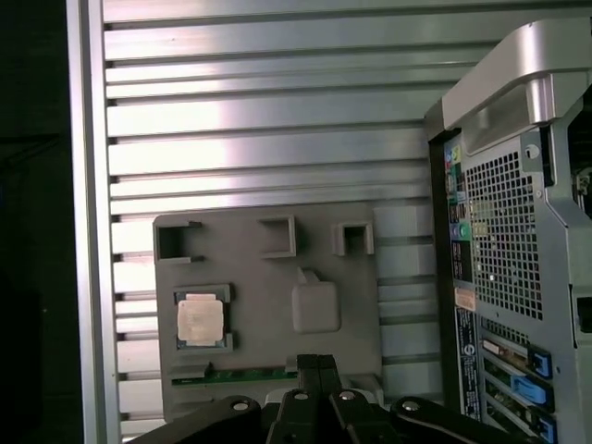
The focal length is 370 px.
1. Need depth of the green strip at [240, 376] from the camera. Give it in cm.
34.4 cm
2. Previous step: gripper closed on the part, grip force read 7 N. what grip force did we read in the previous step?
7 N
3. Judging from the image, how far is the green strip at [240, 376] from the fixture at [268, 268]? Give it in cm.
10.4 cm
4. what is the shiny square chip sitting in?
a holder on the grey plate
5. Find the distance between the cpu at [201, 321] and the camera. Give it in cm.
34.6 cm
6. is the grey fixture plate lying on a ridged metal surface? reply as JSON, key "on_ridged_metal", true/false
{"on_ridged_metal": true}
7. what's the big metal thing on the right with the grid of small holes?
It's a desktop computer case.
